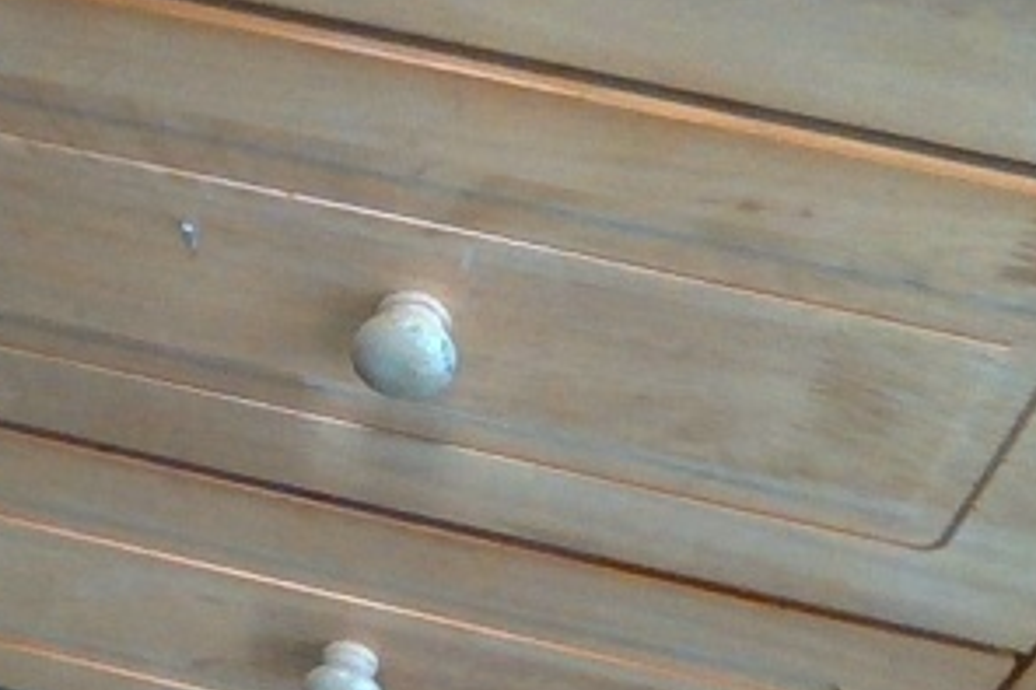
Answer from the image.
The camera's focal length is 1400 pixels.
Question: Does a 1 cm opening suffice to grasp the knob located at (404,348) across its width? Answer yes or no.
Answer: No.

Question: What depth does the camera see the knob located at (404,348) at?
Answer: 32.8 cm.

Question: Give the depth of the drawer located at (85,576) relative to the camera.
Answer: 45.2 cm.

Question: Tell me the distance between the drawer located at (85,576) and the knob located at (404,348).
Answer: 17.1 cm.

